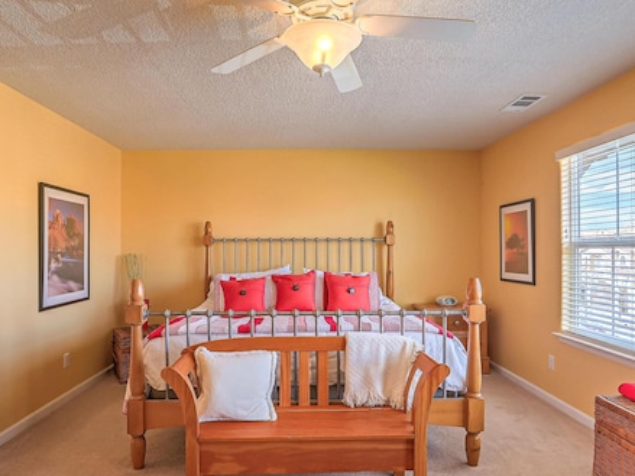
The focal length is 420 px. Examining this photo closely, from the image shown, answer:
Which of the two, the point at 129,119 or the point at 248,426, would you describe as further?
the point at 129,119

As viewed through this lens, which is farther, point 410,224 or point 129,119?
point 410,224

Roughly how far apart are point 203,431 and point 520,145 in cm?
386

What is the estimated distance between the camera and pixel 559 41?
245 centimetres

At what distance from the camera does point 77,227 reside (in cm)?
381

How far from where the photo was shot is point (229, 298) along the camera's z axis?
151 inches

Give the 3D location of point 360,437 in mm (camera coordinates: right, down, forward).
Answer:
(206, 967, 2003)

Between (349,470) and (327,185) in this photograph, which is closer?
(349,470)

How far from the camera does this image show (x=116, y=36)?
7.49 ft

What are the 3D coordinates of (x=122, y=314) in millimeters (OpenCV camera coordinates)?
(-2261, 889, 4710)

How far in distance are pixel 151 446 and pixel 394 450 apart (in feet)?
5.63

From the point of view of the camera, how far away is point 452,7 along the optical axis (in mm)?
2110

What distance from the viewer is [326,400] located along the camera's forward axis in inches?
92.7

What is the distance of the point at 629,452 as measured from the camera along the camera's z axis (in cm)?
216

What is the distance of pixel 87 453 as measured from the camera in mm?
2654

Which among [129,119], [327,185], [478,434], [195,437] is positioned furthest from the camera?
[327,185]

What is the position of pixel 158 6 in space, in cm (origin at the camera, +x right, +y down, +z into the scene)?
(-77, -111, 201)

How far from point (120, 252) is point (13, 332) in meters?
1.89

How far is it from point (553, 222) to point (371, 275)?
173cm

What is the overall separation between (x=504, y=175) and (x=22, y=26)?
4253 mm

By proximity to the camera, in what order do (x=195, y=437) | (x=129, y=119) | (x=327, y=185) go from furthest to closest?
(x=327, y=185), (x=129, y=119), (x=195, y=437)

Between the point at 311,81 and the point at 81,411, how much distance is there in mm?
3194

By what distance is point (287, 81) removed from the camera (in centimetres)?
294
